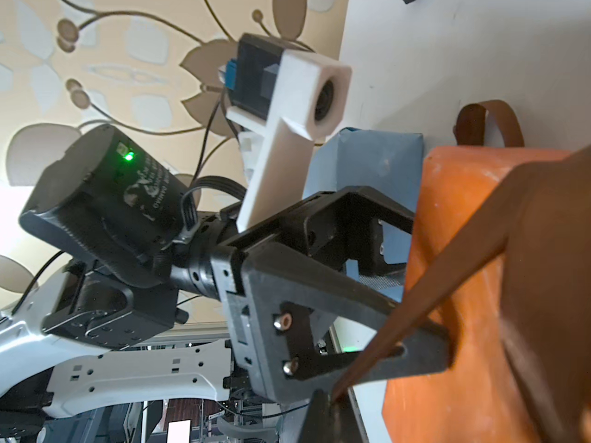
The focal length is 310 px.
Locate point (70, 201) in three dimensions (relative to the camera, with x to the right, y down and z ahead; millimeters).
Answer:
(-108, -9, 164)

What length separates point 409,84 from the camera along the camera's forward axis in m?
0.275

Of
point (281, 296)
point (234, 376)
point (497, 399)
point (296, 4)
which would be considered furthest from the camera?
point (296, 4)

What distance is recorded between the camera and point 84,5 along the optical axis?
0.513 m

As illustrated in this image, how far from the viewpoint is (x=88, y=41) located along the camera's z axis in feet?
1.756

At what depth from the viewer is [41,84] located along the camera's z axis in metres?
0.557

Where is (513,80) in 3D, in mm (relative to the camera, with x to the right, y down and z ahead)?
(123, -74, 165)

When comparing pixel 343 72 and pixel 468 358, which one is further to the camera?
pixel 343 72

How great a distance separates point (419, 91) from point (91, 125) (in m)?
0.579

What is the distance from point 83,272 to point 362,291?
241 millimetres

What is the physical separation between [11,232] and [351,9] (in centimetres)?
74.4

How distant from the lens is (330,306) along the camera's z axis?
0.407 ft

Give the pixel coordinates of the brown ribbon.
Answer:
[547, 246]

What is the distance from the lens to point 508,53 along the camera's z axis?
17.0cm

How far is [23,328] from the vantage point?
10.84 inches

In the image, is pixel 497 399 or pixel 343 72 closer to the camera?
pixel 497 399

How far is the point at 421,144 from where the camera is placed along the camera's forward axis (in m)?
0.251

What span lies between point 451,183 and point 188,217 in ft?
0.510
